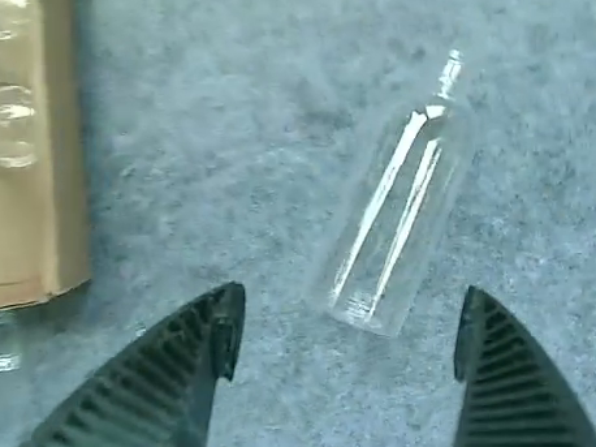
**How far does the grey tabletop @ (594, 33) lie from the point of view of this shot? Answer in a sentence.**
Relative to the camera, the grey tabletop @ (594, 33) sits at a depth of 247 millimeters.

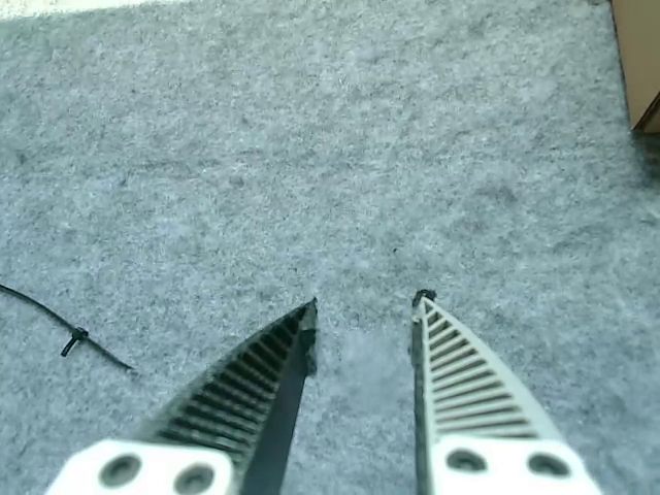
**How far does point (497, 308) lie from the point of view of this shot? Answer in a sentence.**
Relative to the camera, point (497, 308) sits at a depth of 178 millimeters.

